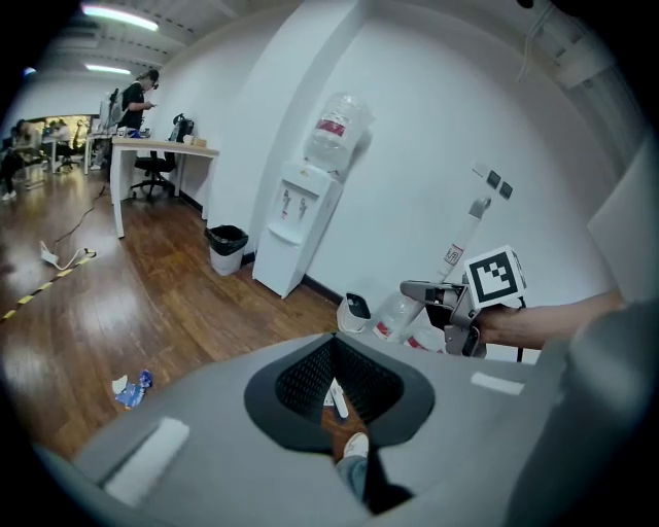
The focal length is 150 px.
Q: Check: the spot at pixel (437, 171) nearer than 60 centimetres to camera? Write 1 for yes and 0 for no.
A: 0
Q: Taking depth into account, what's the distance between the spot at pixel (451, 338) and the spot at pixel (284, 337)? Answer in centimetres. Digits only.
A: 83.9
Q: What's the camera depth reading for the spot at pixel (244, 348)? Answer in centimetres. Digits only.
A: 65.7
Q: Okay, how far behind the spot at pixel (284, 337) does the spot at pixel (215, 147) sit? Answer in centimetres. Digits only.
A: 37.7
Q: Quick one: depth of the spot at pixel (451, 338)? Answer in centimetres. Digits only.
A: 18.7
